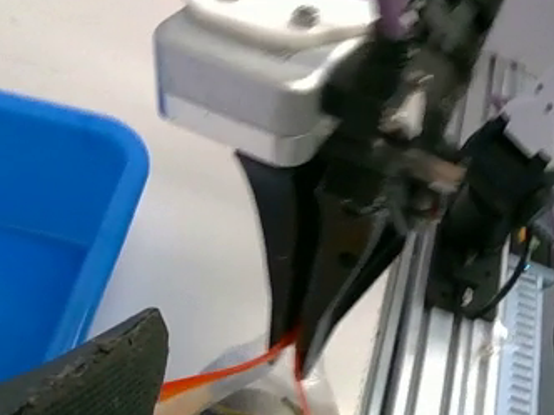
shallower of the surface at x=399, y=225 and the surface at x=117, y=385 = the surface at x=117, y=385
farther from lens, the surface at x=137, y=87 or the surface at x=251, y=129 = the surface at x=137, y=87
Distance (the surface at x=251, y=129, the surface at x=60, y=370) = 8 centimetres
the surface at x=174, y=352 depth (from camera) = 52 centimetres
the surface at x=399, y=225 to the surface at x=137, y=87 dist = 48 centimetres
closer to viewer the surface at x=266, y=137 vs the surface at x=60, y=370 = the surface at x=60, y=370
the surface at x=266, y=137 distance from the surface at x=117, y=385 = 7 centimetres
